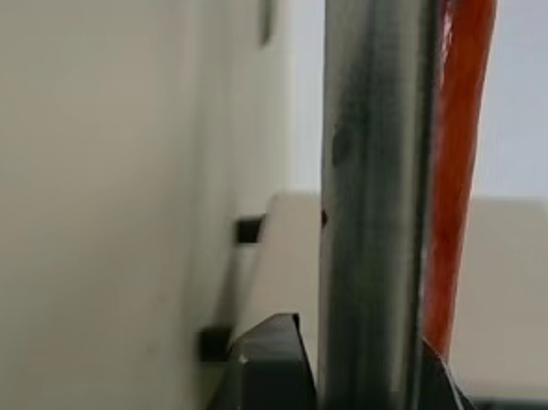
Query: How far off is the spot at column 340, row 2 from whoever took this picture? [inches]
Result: roughly 2.4in
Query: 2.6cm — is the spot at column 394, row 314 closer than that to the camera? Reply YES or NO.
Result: NO
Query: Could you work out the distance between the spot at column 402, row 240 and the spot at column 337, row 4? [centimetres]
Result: roughly 2.0cm
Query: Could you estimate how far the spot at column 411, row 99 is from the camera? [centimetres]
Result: roughly 5.9cm
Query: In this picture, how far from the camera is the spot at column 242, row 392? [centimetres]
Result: roughly 7.2cm
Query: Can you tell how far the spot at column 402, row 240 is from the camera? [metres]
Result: roughly 0.058m
